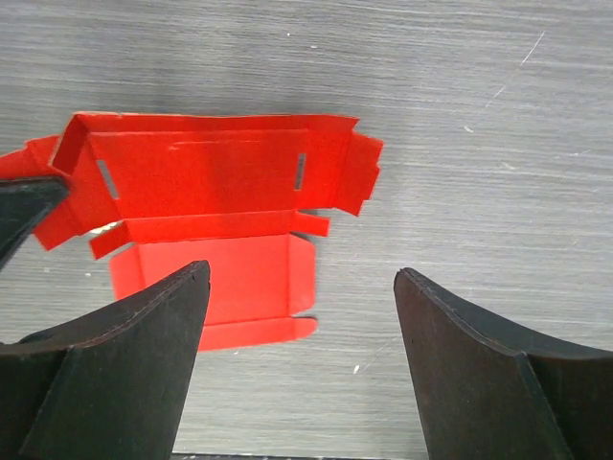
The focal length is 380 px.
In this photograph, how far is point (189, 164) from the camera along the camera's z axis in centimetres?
23.4

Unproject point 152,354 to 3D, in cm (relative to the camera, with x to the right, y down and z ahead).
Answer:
(-4.1, 3.3, 9.8)

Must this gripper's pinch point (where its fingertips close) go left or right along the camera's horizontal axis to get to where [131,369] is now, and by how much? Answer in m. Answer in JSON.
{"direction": "left", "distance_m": 0.038}

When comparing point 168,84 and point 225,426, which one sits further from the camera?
point 225,426

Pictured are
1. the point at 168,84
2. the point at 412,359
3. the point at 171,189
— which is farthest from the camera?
the point at 168,84

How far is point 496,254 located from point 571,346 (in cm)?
28.4

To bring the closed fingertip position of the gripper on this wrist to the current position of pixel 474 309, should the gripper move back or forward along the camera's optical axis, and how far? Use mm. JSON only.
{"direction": "back", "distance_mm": 50}

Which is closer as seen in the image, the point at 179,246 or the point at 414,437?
the point at 179,246

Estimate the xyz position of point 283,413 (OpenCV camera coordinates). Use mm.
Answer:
(-23, 172, 350)

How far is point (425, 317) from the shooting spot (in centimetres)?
11.3

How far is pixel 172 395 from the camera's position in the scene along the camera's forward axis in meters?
0.11

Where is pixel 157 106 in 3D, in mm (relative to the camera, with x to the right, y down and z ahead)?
(-119, -97, 295)

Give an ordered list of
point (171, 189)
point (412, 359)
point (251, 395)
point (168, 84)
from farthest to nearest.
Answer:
point (251, 395) > point (168, 84) > point (171, 189) > point (412, 359)

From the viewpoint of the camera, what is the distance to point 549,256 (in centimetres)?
33.3

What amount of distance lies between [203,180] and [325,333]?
17.7cm

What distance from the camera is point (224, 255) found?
12.40 inches

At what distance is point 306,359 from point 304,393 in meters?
0.03

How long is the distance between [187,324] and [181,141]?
0.434 ft

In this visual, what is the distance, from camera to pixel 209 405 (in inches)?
13.58

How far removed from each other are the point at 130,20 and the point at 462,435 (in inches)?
13.09

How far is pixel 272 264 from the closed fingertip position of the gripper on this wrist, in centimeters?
17.4

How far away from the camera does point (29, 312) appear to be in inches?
12.63

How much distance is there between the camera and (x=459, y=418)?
0.09 metres

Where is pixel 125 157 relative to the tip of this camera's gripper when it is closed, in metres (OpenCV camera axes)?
(-0.104, -0.060, 0.070)

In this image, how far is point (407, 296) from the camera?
0.13 meters

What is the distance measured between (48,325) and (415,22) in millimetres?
398

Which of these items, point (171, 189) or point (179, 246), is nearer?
point (171, 189)
